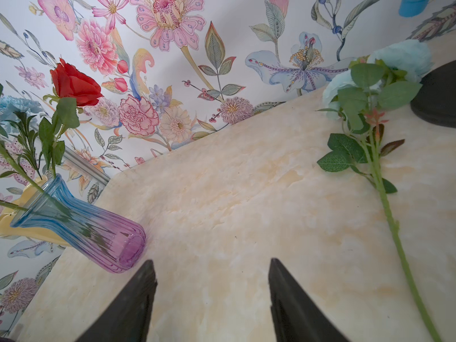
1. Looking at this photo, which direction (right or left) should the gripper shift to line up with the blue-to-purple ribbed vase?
Left
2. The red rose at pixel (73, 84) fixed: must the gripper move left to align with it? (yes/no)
Yes
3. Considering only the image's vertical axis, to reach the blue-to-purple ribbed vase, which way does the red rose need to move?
Down
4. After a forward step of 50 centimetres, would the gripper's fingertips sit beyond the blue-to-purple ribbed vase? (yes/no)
Yes
